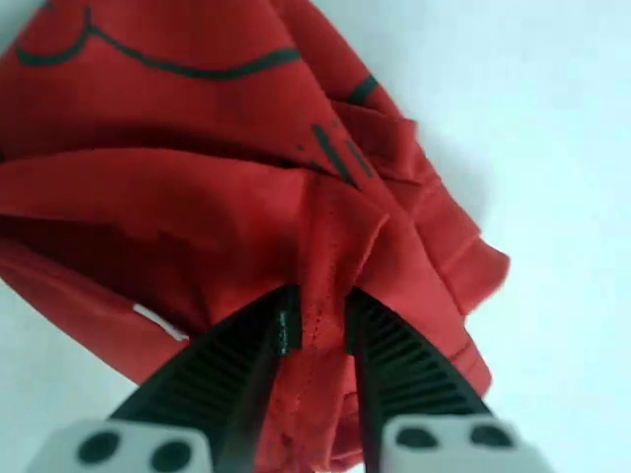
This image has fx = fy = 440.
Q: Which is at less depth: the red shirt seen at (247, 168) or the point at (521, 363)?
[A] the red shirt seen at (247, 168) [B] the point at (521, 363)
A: A
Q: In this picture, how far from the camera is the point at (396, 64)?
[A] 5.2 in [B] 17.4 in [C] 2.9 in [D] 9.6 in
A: A
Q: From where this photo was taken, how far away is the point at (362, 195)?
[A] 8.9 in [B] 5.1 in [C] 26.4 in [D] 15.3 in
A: B
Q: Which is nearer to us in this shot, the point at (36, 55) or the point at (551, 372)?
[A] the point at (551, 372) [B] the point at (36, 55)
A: B
